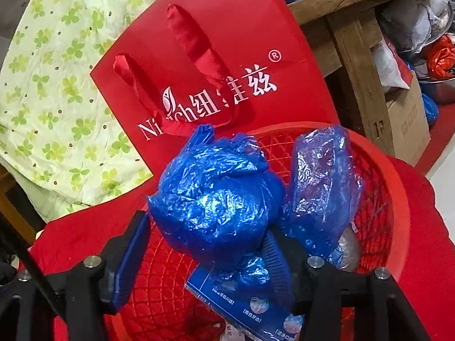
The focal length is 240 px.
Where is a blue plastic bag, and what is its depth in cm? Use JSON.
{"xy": [215, 203], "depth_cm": 9.7}
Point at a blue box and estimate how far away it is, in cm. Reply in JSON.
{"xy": [262, 320], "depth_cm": 10.6}
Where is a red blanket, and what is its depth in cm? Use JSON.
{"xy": [60, 247], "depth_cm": 68.8}
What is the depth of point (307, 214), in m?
0.10
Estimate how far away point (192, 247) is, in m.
0.10
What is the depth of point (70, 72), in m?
0.98
